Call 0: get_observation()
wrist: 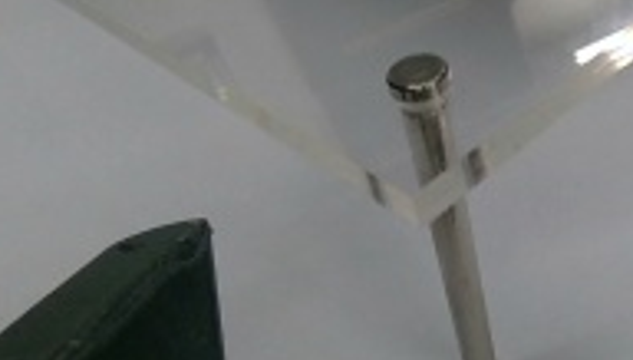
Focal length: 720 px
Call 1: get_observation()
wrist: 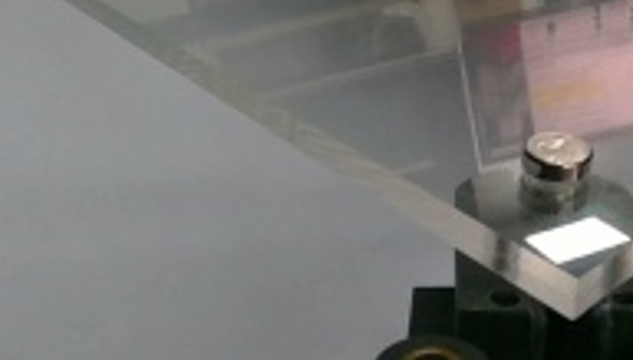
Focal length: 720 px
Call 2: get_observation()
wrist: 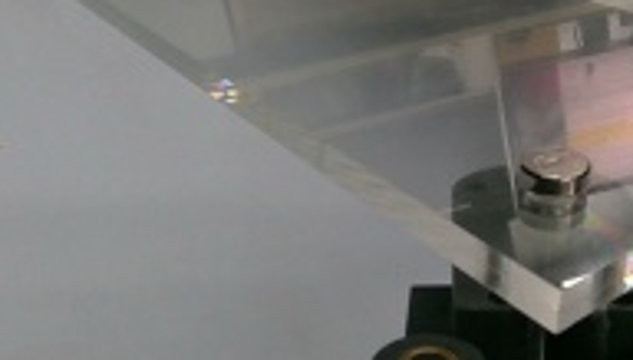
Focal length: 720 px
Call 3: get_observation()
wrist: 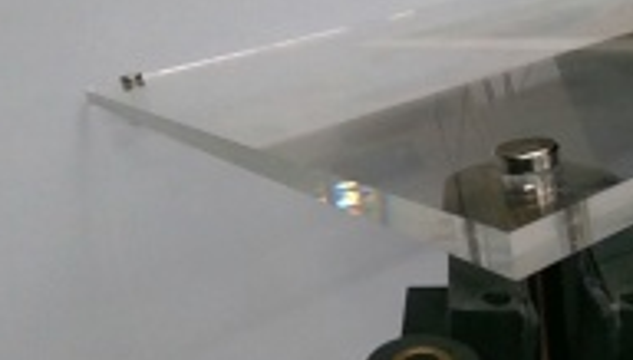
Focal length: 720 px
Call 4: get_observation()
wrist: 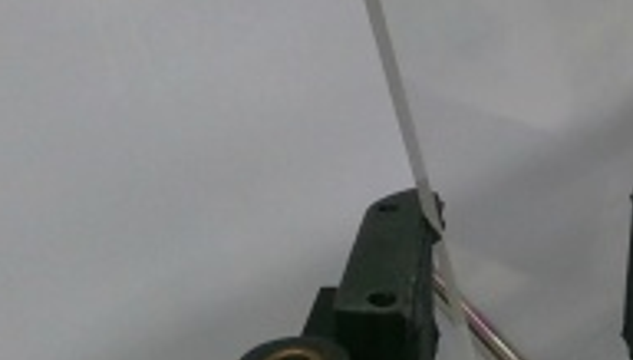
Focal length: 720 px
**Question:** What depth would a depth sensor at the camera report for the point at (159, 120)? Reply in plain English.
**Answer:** Approximately 20.1 centimeters.

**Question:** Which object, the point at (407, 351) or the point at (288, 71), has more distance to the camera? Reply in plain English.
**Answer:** I'd go with the point at (288, 71).

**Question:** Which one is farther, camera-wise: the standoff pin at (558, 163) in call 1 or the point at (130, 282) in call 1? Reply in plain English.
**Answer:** the point at (130, 282) in call 1

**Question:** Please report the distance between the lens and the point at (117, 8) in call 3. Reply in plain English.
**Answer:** I'd estimate 33.1 centimeters.

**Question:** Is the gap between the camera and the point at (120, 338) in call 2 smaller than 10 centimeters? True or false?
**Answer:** False

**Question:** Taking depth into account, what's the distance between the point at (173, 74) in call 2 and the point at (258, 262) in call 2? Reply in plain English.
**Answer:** Just about 7.3 centimeters.

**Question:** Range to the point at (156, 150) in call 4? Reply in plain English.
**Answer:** 19.6 centimeters or so.

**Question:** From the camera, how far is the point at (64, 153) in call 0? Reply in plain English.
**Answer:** 18.7 centimeters from the camera.

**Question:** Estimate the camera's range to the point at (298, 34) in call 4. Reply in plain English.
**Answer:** Somewhere near 21.5 centimeters.

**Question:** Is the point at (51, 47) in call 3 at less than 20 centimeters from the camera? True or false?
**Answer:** False

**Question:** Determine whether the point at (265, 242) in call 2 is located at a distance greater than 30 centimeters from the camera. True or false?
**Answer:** False

